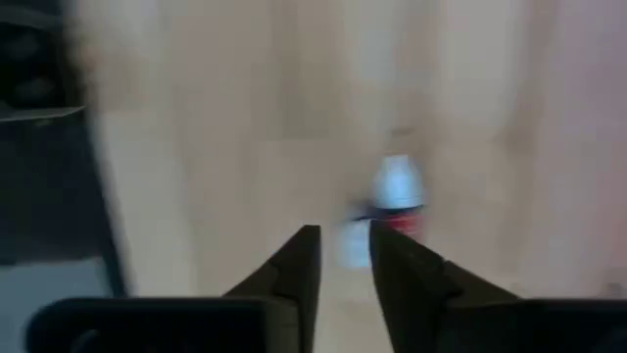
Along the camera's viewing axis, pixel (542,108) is 14.9 centimeters out.
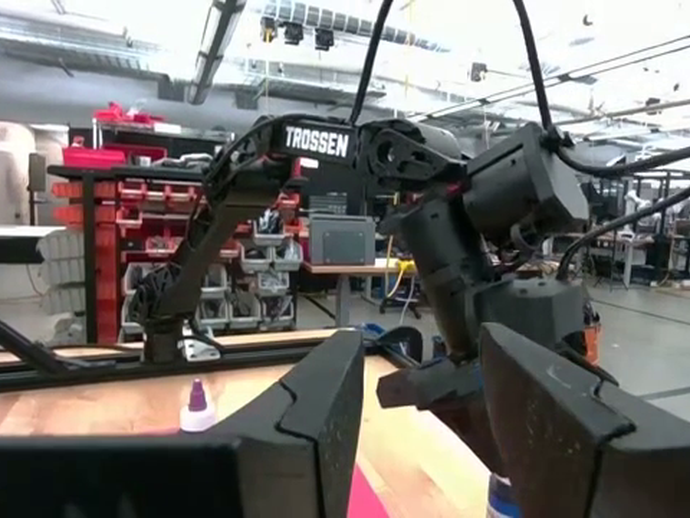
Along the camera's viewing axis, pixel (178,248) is 64.9 centimeters out.
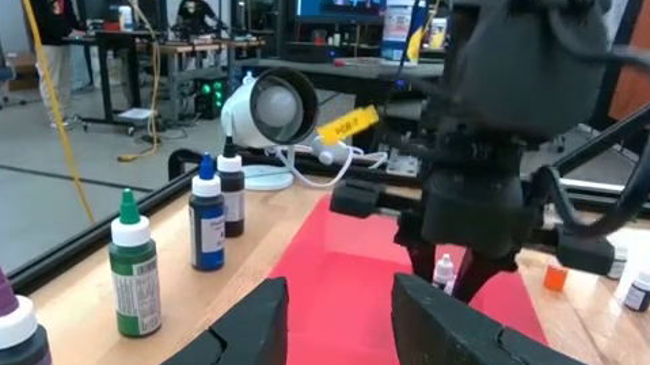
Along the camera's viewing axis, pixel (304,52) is 121.0 centimeters out.
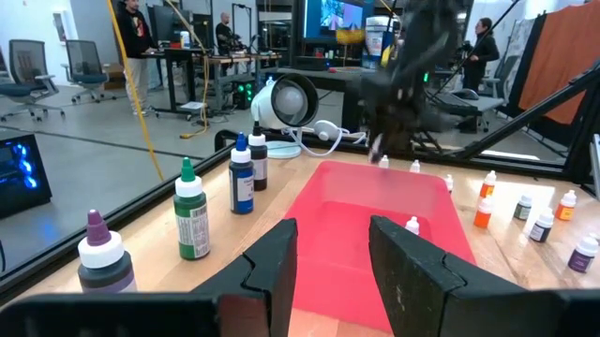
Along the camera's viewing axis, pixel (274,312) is 6.5 centimeters out.
